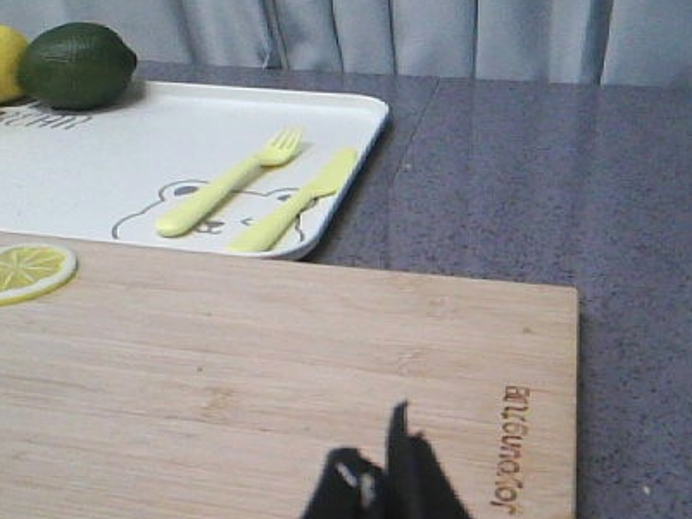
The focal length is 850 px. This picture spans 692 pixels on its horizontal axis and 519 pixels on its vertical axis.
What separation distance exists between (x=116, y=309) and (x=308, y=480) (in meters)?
0.151

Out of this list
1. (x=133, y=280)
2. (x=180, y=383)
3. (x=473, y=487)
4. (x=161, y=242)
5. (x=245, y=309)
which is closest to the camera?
(x=473, y=487)

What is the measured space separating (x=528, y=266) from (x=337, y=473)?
377 mm

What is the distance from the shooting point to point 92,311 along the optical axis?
0.406 m

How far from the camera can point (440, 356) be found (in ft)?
1.200

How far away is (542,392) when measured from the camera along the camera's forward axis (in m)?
0.343

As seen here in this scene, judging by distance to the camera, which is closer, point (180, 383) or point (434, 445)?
point (434, 445)

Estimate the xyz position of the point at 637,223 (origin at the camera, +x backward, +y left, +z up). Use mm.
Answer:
(-507, -175, 22)

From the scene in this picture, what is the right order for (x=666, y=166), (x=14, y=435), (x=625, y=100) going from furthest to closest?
(x=625, y=100) → (x=666, y=166) → (x=14, y=435)

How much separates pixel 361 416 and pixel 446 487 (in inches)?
9.33

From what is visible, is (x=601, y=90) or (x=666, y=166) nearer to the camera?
(x=666, y=166)

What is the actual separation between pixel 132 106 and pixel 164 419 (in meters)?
0.415

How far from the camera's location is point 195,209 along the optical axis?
1.678 ft

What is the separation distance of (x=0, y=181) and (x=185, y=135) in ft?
0.436

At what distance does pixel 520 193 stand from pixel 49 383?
31.4cm

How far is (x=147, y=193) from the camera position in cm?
54.7

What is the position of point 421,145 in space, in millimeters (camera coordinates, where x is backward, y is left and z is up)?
(-620, -55, 83)

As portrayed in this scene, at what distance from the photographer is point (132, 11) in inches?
31.79

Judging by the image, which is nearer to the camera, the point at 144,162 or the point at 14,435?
the point at 14,435

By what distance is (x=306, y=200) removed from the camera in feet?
1.727

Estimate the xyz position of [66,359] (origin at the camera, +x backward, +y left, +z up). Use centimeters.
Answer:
(-37.4, 12.2, -4.4)

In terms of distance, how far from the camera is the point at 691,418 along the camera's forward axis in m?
0.352

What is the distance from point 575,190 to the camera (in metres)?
0.547
